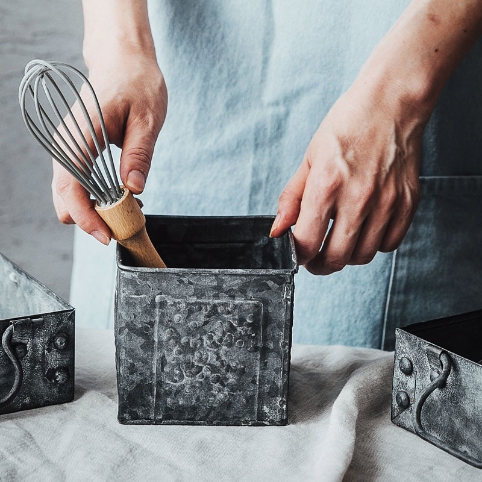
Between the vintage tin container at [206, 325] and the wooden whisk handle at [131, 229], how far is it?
Approx. 8.2 centimetres.
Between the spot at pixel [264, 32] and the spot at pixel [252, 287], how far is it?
Approx. 33.7 centimetres.
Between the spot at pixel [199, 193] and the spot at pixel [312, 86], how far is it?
Approx. 15.0 centimetres.
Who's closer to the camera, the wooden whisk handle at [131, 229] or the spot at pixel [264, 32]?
The wooden whisk handle at [131, 229].
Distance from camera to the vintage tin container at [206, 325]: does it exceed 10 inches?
Yes.
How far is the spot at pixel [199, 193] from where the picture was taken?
Approx. 96.4 centimetres.
